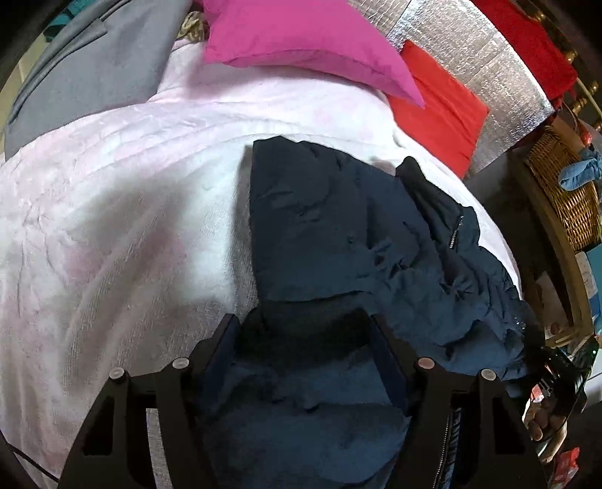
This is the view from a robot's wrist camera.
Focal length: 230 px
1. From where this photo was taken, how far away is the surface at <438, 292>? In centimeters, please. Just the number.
15.4
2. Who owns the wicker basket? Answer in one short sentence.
I can't tell who owns it from the photo.
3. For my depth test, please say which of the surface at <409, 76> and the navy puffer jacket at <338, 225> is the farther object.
surface at <409, 76>
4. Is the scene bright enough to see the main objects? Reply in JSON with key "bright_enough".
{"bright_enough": true}
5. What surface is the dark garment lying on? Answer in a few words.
A bed with a pale, fuzzy blanket
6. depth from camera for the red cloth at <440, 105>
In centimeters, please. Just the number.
51.9
